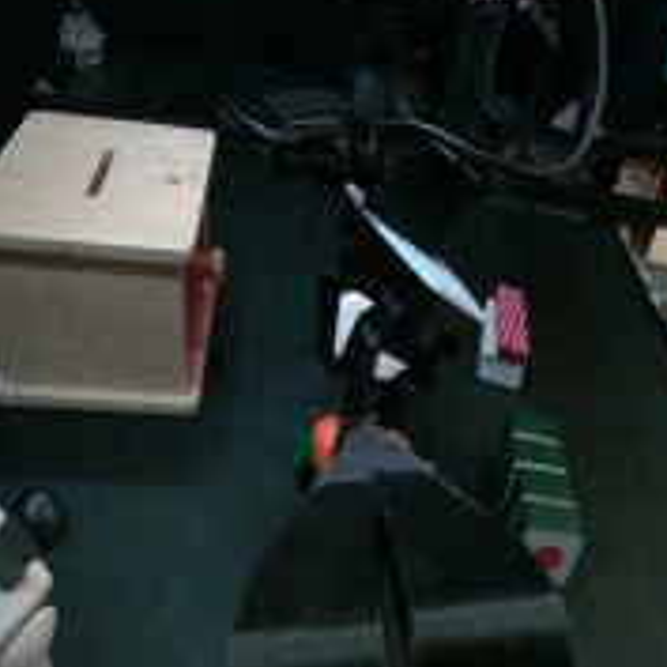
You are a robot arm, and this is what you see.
- how far is the green block at (544,488) from the black table at (141,488) in real life
Use cm.
- 27.3 cm
- Find the distance between the wooden box at (96,254) and the camera. Use cm.
- 38.9 cm
- Am I right that the point at (491,224) is closer to the camera than the black table at (141,488), or not? (Y/N)
- N
- Would you say the green block at (544,488) sits under 19 cm away from the camera? (Y/N)
- N
- which is nearer, the point at (227,303) or the point at (99,461)
- the point at (99,461)
- Looking from the camera, how much further away is the point at (103,16) than the point at (126,227), in cm?
- 56.8 cm
- From the camera, how far is the point at (480,276), in cm?
- 61.5 cm
- Camera distance of the point at (495,465), in cm?
- 45.0 cm
